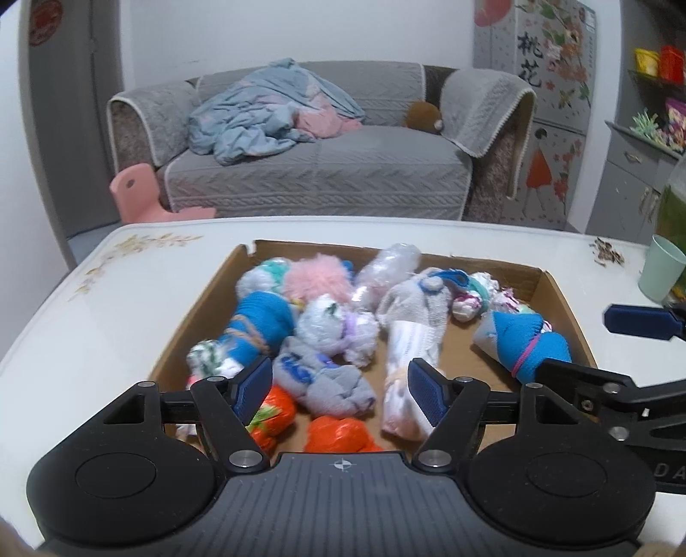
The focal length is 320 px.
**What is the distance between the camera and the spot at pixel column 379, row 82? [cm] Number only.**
133

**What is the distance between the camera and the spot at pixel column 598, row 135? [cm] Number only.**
102

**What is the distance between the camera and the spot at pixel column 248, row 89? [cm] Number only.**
116

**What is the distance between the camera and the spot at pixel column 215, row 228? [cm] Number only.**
46

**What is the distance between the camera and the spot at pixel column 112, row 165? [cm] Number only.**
145

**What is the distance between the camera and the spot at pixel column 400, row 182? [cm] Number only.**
107

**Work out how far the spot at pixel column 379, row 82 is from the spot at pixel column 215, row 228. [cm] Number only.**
132

